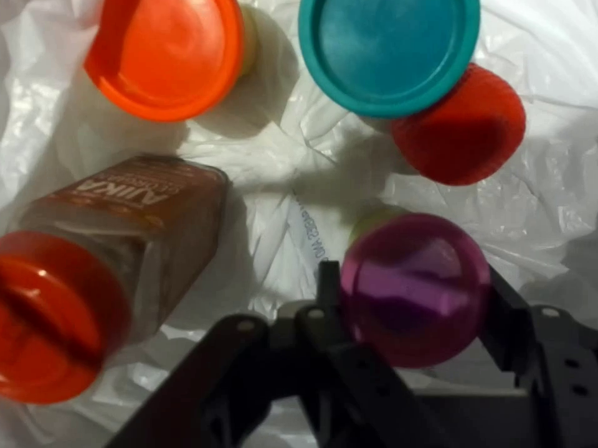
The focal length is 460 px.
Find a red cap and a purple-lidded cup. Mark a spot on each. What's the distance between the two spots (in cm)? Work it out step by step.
Red cap: pixel (30, 305), depth ≈ 10.8 cm
Purple-lidded cup: pixel (415, 266), depth ≈ 15.2 cm
Difference in the image plane ≈ 10.0 cm
Depth difference = 15.2 - 10.8 = 4.4 cm
Distance = sqrt(difference in the image plane^2 + depth difference^2) = sqrt(10.0^2 + 4.4^2) = 10.9 cm
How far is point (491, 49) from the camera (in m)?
0.17
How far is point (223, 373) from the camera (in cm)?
9.9
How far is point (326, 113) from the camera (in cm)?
18.4
